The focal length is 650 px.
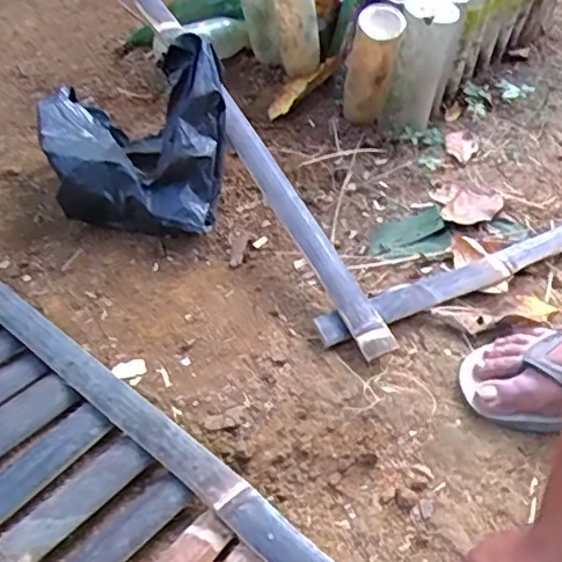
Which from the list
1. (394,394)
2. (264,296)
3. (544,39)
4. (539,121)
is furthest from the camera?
(544,39)

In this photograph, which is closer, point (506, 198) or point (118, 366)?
point (118, 366)

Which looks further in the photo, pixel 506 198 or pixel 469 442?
pixel 506 198

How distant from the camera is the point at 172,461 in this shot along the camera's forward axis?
53.2 cm

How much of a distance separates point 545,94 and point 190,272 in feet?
2.364

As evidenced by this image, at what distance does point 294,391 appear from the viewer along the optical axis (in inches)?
24.18

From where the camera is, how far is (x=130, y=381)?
24.40 inches

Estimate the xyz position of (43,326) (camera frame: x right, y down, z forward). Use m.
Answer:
(-0.230, 0.044, 0.636)

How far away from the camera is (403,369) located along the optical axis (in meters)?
0.644

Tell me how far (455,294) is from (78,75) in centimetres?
69.2

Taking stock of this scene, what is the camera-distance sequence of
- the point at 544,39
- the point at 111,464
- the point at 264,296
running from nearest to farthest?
1. the point at 111,464
2. the point at 264,296
3. the point at 544,39

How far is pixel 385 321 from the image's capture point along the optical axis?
66.7 centimetres

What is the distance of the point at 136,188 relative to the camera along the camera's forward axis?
71.4cm

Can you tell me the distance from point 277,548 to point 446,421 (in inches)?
8.05

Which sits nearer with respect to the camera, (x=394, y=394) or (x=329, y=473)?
(x=329, y=473)

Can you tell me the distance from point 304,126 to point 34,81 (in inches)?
17.30

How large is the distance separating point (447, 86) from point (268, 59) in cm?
28.1

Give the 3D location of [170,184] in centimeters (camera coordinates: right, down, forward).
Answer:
(-12.3, -10.7, 72.8)

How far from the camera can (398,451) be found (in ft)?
1.882

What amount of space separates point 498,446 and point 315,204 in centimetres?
39.0

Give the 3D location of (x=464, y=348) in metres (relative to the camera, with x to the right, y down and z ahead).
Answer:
(0.187, 0.068, 0.663)

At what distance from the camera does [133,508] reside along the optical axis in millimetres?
510

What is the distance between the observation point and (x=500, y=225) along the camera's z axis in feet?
2.661
